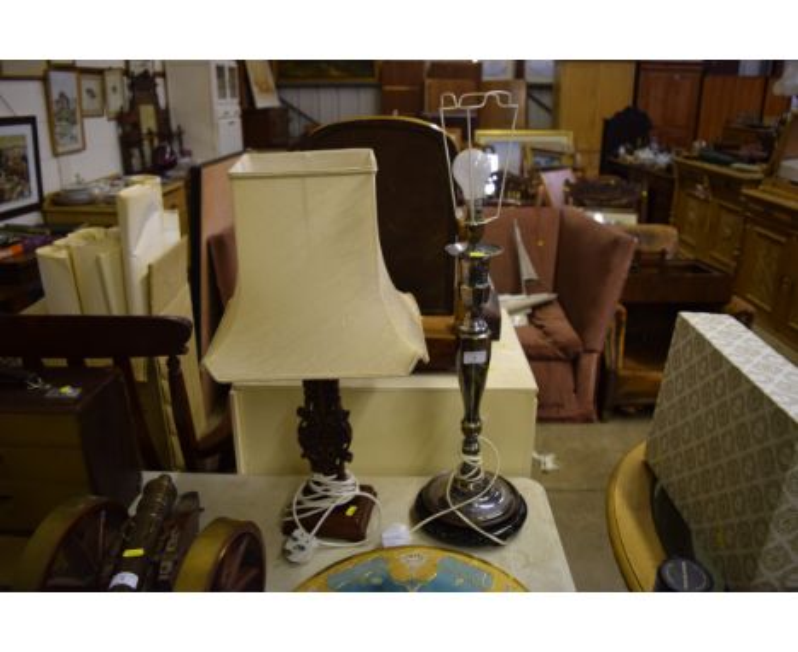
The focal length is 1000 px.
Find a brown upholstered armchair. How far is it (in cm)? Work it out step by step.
Pixel: (575, 306)
Opposite edges: (555, 209), (575, 420)
Apparent size = sqrt((575 - 555)**2 + (420 - 209)**2) = 212 px
True size ~ 69.8 cm
Depth = focal length * true size / apparent size = 1000 * 69.8 / 212 = 329.2 cm
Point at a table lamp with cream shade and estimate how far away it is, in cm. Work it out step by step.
Pixel: (314, 313)
Opposite edges: (300, 152), (335, 538)
Apparent size = sqrt((335 - 300)**2 + (538 - 152)**2) = 388 px
True size ~ 57.1 cm
Depth = focal length * true size / apparent size = 1000 * 57.1 / 388 = 147.2 cm
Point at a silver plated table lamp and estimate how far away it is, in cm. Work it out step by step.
Pixel: (469, 483)
Opposite edges: (473, 545), (476, 94)
Apparent size = sqrt((476 - 473)**2 + (545 - 94)**2) = 451 px
True size ~ 75.0 cm
Depth = focal length * true size / apparent size = 1000 * 75.0 / 451 = 166.3 cm
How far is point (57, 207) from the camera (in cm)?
376.6
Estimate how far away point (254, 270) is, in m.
1.484
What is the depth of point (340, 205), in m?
1.455
